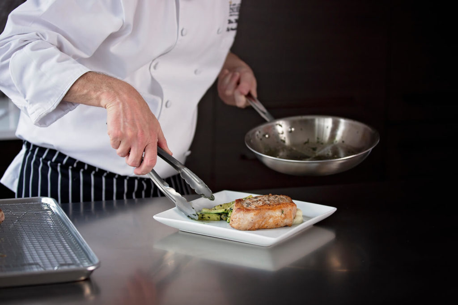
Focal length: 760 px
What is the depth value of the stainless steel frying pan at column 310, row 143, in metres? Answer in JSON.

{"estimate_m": 1.59}

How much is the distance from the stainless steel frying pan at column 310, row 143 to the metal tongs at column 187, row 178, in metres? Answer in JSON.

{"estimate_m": 0.40}

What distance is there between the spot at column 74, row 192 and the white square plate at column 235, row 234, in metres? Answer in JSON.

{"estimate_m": 0.51}

